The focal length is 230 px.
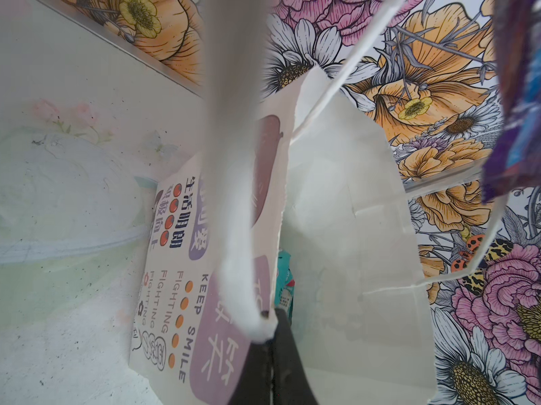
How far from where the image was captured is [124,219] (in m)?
0.293

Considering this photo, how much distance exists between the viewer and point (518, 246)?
571mm

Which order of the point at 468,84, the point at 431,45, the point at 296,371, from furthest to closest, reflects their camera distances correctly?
the point at 468,84 → the point at 431,45 → the point at 296,371

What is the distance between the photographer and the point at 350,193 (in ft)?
0.809

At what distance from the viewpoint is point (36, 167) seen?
252mm

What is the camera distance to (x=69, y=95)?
0.290 meters

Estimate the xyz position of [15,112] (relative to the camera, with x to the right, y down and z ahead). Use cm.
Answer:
(-28.2, -9.3, 25.2)

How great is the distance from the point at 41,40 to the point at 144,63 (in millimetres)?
121

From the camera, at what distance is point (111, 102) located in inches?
12.62

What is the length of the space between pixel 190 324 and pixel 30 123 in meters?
0.288

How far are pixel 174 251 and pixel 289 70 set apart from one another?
0.359m

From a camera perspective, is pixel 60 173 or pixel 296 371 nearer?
pixel 296 371

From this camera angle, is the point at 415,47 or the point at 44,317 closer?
the point at 44,317

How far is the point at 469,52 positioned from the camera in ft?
1.238

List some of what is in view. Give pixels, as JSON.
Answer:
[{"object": "teal packet", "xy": [285, 277]}, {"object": "thin handle", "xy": [329, 93]}]

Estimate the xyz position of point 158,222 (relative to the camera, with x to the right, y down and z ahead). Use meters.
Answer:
(-0.134, 0.022, 0.276)

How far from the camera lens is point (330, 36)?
0.362 metres

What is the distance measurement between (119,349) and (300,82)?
0.311 metres
